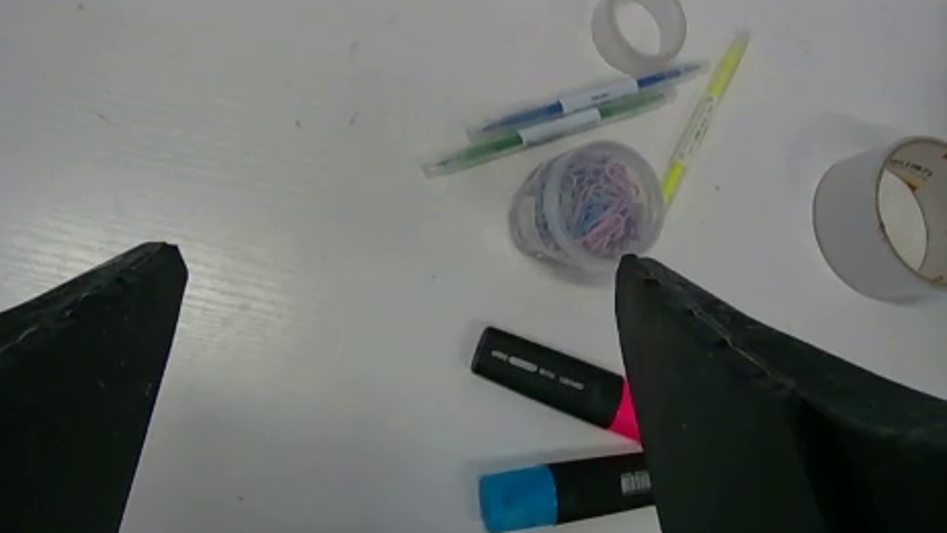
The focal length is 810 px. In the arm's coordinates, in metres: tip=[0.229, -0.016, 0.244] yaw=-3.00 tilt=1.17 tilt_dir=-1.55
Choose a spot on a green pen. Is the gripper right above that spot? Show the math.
Green pen: at (642, 103)
Spot straight below the gripper: (279, 346)
Gap right in the image: about 0.192 m
Gap up in the image: about 0.136 m
Image right, in the arm's axes = (cos(yaw), sin(yaw)) = (cos(-3.00), sin(-3.00)) = (-0.990, -0.141)
Image up, in the arm's axes = (-sin(yaw), cos(yaw)) = (0.141, -0.990)
Move = gap right * image right + gap up * image up = 0.192 * (-0.990, -0.141) + 0.136 * (0.141, -0.990) = (-0.171, -0.162) m
New position = tip + move = (0.229, -0.016) + (-0.171, -0.162) = (0.058, -0.178) m
Length of the move = sqrt((-0.171)^2 + (-0.162)^2) = 0.236 m
Lined up (within 0.02 m)? 0.236 >= 0.02, so no
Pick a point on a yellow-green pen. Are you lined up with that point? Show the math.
Yellow-green pen: at (706, 107)
Spot straight below the gripper: (279, 346)
Gap right in the image: about 0.232 m
Gap up in the image: about 0.138 m
Image right, in the arm's axes = (cos(yaw), sin(yaw)) = (cos(-3.00), sin(-3.00)) = (-0.990, -0.141)
Image up, in the arm's axes = (-sin(yaw), cos(yaw)) = (0.141, -0.990)
Move = gap right * image right + gap up * image up = 0.232 * (-0.990, -0.141) + 0.138 * (0.141, -0.990) = (-0.210, -0.169) m
New position = tip + move = (0.229, -0.016) + (-0.210, -0.169) = (0.019, -0.185) m
Length of the move = sqrt((-0.210)^2 + (-0.169)^2) = 0.270 m
Lined up (within 0.02 m)? 0.270 >= 0.02, so no
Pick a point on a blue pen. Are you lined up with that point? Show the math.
Blue pen: at (583, 99)
Spot straight below the gripper: (279, 346)
Gap right in the image: about 0.155 m
Gap up in the image: about 0.135 m
Image right, in the arm's axes = (cos(yaw), sin(yaw)) = (cos(-3.00), sin(-3.00)) = (-0.990, -0.141)
Image up, in the arm's axes = (-sin(yaw), cos(yaw)) = (0.141, -0.990)
Move = gap right * image right + gap up * image up = 0.155 * (-0.990, -0.141) + 0.135 * (0.141, -0.990) = (-0.134, -0.156) m
New position = tip + move = (0.229, -0.016) + (-0.134, -0.156) = (0.095, -0.172) m
Length of the move = sqrt((-0.134)^2 + (-0.156)^2) = 0.206 m
Lined up (within 0.02 m)? 0.206 >= 0.02, so no
